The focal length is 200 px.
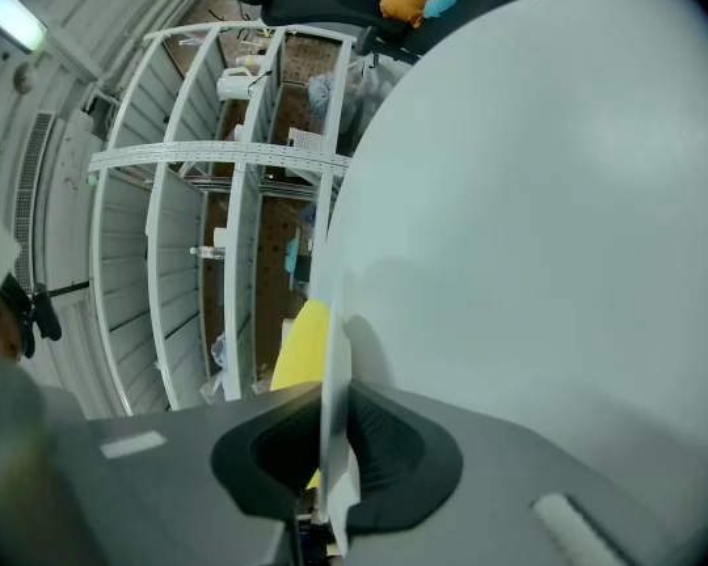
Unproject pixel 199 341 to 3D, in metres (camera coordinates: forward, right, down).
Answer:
(1.277, -1.205, 0.461)

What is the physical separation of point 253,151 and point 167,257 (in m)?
0.720

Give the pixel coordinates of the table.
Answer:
(552,214)

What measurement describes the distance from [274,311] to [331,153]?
1.192 meters

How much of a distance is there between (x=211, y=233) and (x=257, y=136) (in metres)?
0.791

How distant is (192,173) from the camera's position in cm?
105.5

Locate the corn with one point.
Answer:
[299,345]

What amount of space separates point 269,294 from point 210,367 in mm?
838

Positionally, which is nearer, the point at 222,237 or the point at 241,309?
the point at 222,237

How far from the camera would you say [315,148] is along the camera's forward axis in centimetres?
106.9

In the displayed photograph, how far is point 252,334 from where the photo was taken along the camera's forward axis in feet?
4.617

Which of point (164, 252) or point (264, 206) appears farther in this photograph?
point (264, 206)

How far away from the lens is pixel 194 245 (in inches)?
44.94

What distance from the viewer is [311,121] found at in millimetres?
1326

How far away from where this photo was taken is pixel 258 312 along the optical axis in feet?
4.802

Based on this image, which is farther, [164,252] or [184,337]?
[184,337]

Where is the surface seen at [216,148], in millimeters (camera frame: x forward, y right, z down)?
(695, -623, -626)

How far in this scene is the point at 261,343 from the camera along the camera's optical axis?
1515 millimetres

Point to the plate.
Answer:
[331, 333]

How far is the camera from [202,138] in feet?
3.073
